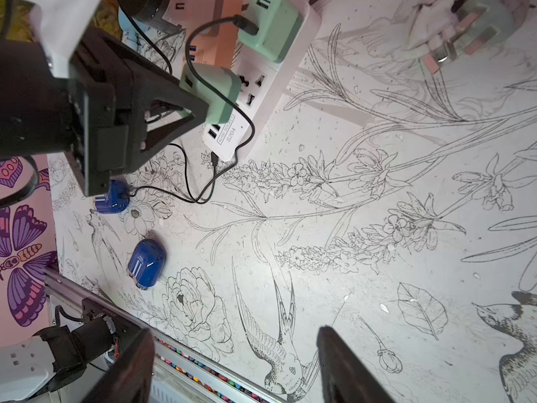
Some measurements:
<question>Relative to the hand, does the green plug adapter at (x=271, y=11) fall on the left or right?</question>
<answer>right</answer>
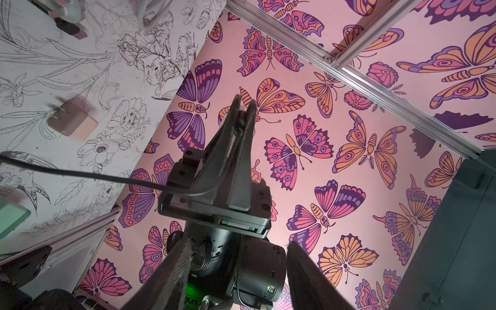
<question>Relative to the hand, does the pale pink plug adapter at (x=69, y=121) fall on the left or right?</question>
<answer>left</answer>
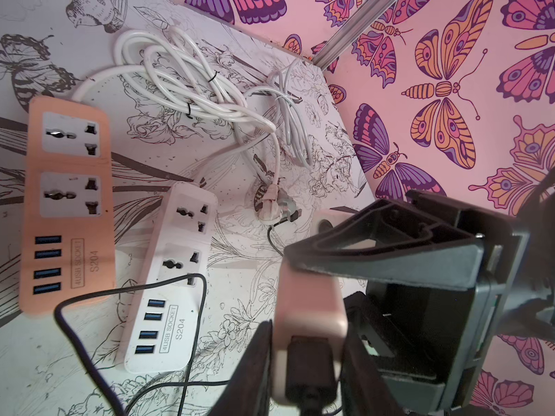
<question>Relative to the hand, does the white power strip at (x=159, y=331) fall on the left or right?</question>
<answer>left</answer>
